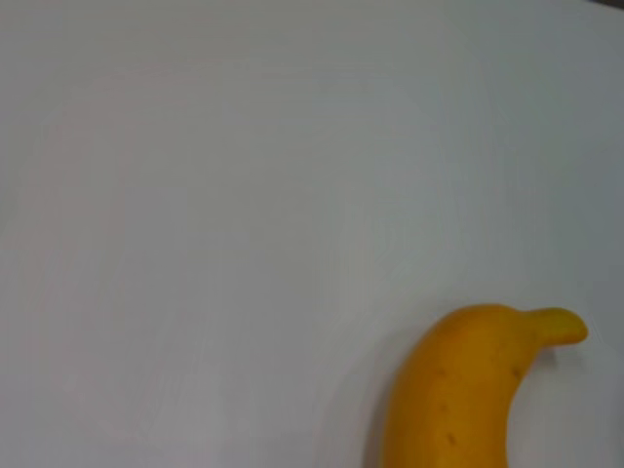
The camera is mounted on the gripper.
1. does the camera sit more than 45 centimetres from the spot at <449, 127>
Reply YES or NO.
NO
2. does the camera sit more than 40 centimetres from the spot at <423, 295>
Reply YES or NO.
NO
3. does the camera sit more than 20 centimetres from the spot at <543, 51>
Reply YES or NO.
YES
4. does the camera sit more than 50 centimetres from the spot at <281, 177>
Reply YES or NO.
NO
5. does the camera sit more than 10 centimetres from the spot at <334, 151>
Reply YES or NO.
YES
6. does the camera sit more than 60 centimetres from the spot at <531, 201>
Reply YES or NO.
NO
